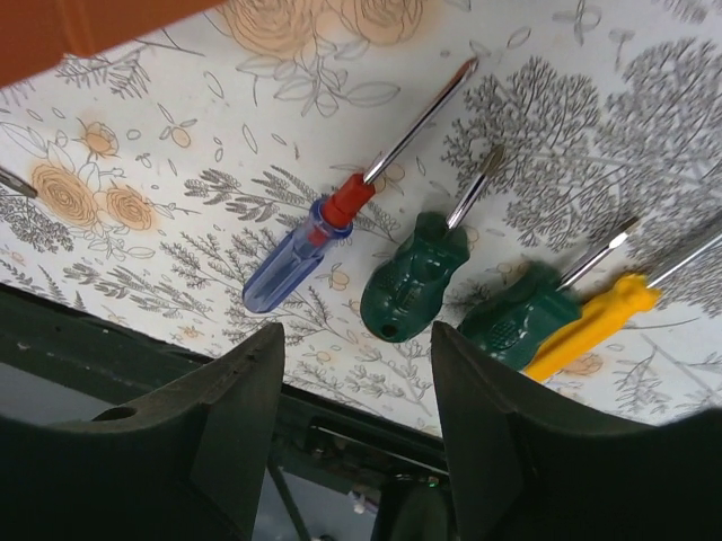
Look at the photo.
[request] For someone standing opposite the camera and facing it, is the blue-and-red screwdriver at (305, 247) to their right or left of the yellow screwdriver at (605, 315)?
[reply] right
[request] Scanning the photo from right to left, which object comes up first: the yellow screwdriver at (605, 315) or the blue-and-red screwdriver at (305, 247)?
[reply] the yellow screwdriver
